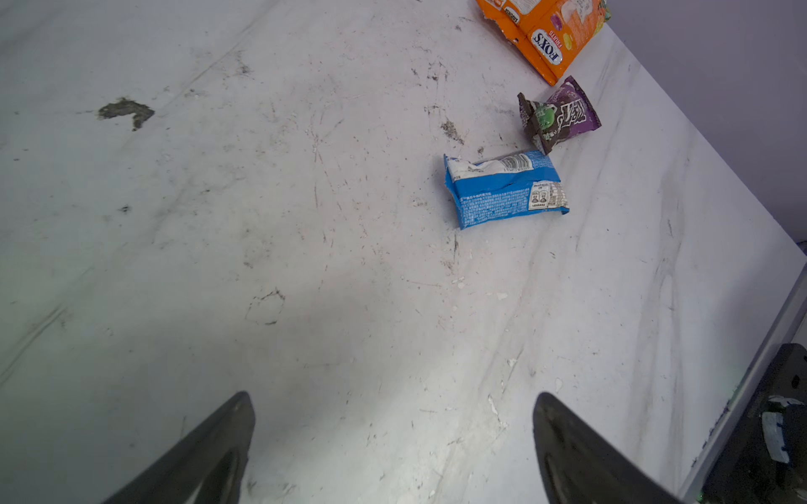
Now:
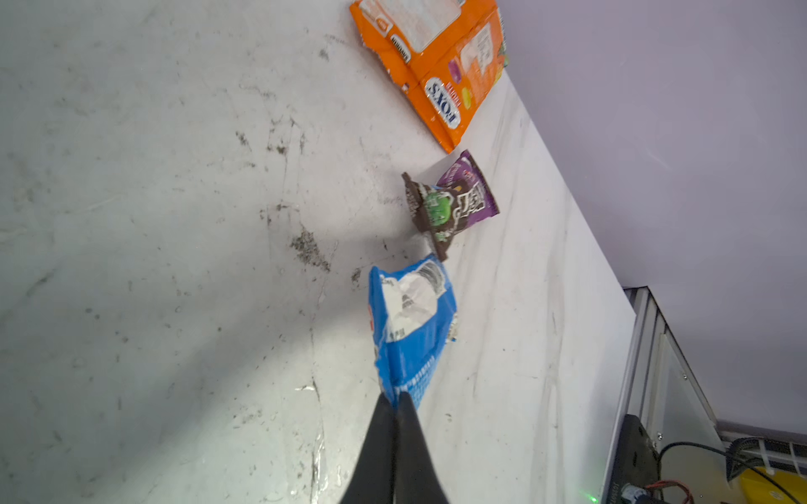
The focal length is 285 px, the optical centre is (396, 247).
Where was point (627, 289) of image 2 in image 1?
[802, 242]
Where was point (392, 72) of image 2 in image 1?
[505, 31]
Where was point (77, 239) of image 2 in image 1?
[350, 108]
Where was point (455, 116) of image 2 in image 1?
[557, 55]
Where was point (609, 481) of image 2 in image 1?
[754, 388]
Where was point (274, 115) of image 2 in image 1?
[430, 61]
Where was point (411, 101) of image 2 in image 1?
[520, 50]
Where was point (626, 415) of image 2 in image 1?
[787, 343]
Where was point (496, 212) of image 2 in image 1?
[598, 125]
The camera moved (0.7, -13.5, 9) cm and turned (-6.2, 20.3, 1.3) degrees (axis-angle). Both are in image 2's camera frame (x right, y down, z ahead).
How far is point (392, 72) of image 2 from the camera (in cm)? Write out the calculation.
Match in image 1: (505, 31)
Lens distortion: small, but non-square pixels can throw off triangulation
Depth by eye ≈ 23.2 cm
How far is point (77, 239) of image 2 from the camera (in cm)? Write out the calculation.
Match in image 1: (350, 108)
Lens distortion: small, but non-square pixels can throw off triangulation
Depth by eye ≈ 11.8 cm
